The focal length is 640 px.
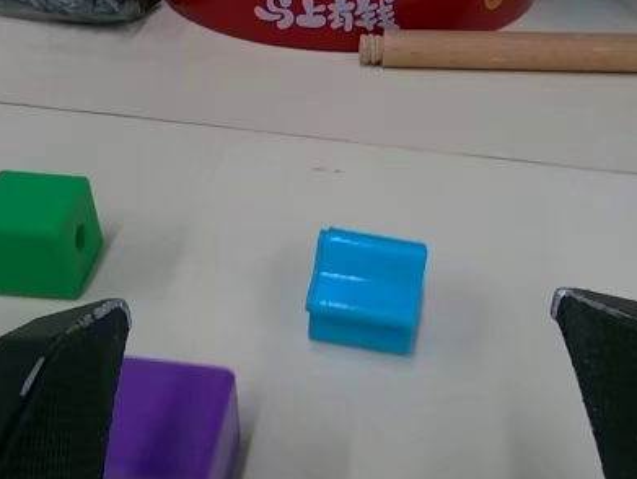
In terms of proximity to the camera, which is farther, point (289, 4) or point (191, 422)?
point (289, 4)

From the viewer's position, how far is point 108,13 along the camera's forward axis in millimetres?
361

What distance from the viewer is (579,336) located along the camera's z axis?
0.100 meters

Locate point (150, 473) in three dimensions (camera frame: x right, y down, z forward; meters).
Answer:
(-0.033, 0.046, 0.122)

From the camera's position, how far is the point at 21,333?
75mm

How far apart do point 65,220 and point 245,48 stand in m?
0.205

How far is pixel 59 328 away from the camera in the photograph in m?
0.078

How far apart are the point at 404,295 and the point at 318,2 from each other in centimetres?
20.7

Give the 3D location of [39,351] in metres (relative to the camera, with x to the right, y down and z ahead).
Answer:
(-0.032, 0.013, 0.070)

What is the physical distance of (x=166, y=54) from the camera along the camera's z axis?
35.0 centimetres

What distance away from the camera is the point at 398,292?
178mm

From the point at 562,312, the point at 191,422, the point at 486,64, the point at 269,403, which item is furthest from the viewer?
the point at 486,64

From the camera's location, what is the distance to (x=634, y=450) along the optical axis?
8.3 centimetres

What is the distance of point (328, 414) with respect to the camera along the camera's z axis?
6.46 inches

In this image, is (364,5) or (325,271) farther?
(364,5)

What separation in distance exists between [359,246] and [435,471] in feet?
0.205

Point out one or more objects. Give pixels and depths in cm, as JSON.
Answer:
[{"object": "blue block", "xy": [365, 287], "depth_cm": 17.9}, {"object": "purple block", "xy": [166, 448], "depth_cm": 12.6}]

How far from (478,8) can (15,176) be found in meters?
0.260
